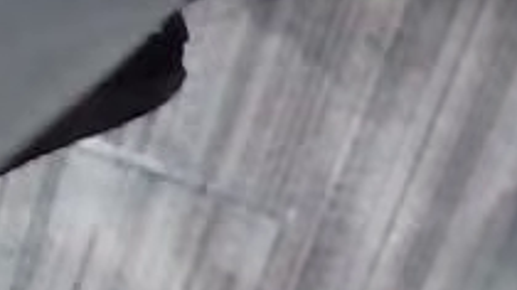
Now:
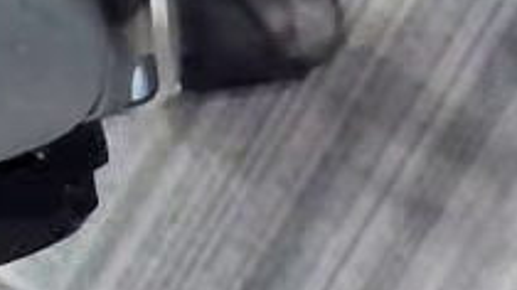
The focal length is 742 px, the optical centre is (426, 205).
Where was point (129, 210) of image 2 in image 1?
[238, 89]
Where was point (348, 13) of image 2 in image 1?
out of view
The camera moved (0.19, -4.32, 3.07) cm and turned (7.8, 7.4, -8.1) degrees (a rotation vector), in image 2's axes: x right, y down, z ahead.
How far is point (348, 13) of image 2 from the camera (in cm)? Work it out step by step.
Same point in image 1: out of view, so can't triangulate
Estimated depth ~ 56.6 cm
